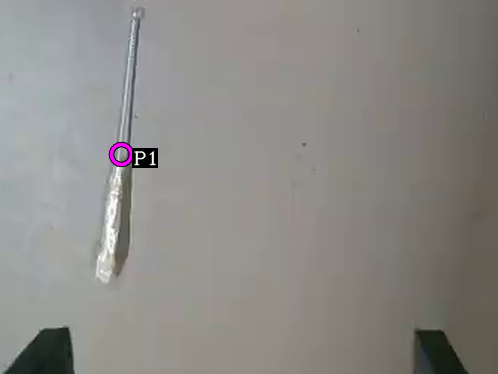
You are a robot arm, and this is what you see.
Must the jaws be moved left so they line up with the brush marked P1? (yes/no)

yes

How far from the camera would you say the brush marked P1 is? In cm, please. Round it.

about 40 cm

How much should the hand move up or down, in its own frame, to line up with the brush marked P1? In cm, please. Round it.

up 1 cm

